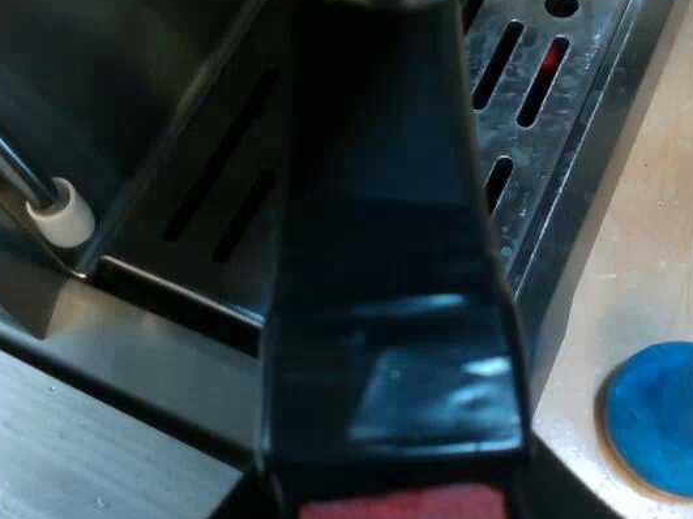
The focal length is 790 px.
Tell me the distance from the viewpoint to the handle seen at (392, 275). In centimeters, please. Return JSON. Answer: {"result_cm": 8.5}
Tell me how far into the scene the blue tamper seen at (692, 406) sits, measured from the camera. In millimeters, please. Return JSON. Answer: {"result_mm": 221}
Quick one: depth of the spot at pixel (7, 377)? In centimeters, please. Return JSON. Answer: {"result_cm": 22.8}
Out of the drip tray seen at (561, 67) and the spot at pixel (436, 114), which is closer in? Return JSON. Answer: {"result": "spot at pixel (436, 114)"}
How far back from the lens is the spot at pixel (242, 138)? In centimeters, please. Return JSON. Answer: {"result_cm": 25.2}
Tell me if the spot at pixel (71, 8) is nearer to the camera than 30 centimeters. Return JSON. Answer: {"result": true}
